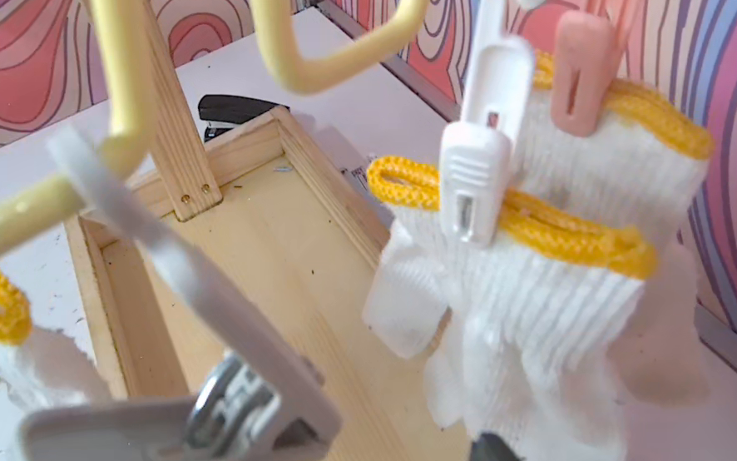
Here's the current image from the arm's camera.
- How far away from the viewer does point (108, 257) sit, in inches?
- 20.3 inches
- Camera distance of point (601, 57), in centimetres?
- 16.2 centimetres
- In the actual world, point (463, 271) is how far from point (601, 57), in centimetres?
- 7.2 centimetres
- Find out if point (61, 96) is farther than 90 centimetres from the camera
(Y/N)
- N
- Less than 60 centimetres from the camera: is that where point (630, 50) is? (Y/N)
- Y
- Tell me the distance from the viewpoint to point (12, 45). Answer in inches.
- 25.4 inches
